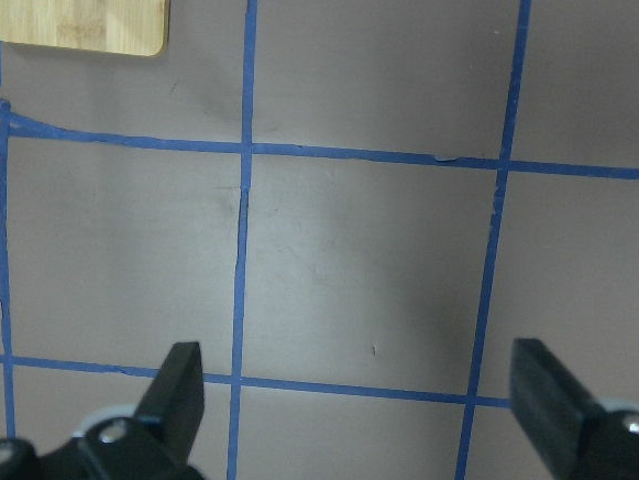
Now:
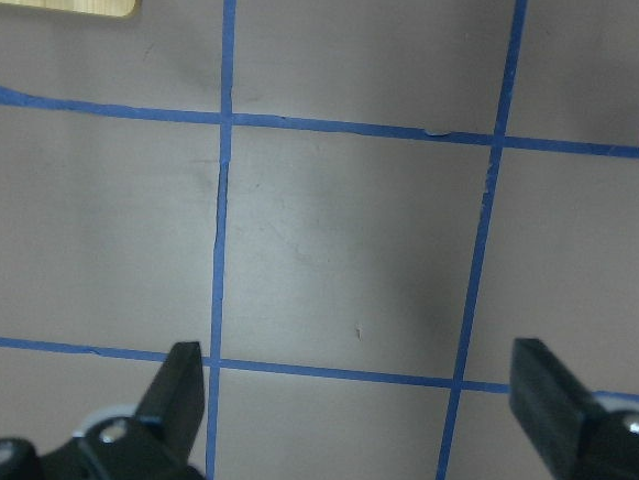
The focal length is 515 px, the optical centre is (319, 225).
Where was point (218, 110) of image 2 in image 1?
[239, 140]
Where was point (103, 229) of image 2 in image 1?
[131, 253]
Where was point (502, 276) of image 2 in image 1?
[511, 294]
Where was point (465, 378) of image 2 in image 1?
[479, 394]
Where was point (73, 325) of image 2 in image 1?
[100, 345]
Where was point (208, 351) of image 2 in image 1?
[229, 370]
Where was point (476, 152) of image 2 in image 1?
[483, 176]
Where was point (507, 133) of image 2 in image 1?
[512, 158]
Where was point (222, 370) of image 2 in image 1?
[243, 388]
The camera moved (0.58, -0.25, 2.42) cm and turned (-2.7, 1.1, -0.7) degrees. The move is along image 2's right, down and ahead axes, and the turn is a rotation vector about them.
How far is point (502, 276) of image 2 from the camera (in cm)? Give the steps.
Same point in image 1: (511, 294)
Lens distortion: small
With the camera's turn undone = (511, 294) rotated by (2.7, -1.1, 0.7) degrees = (498, 271)
Disparity in y = 271 - 276 = -5 px, too small to triangulate
Estimated depth ~ 47.6 cm
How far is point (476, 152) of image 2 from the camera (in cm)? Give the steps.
Same point in image 1: (483, 176)
Lens distortion: small
With the camera's turn undone = (483, 176) rotated by (2.7, -1.1, 0.7) degrees = (474, 154)
Disparity in x = 474 - 476 = -2 px, too small to triangulate
Estimated depth ~ 45.0 cm
